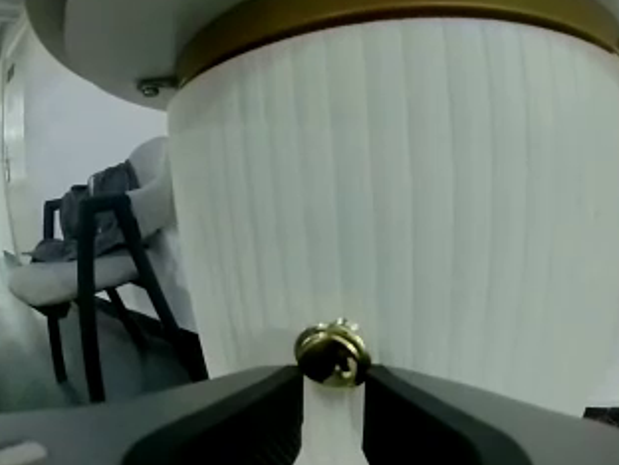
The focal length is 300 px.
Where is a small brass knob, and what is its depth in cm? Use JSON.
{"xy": [334, 354], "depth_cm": 10.6}
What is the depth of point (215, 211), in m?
0.123
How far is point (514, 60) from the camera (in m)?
0.086
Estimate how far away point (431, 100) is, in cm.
9.4
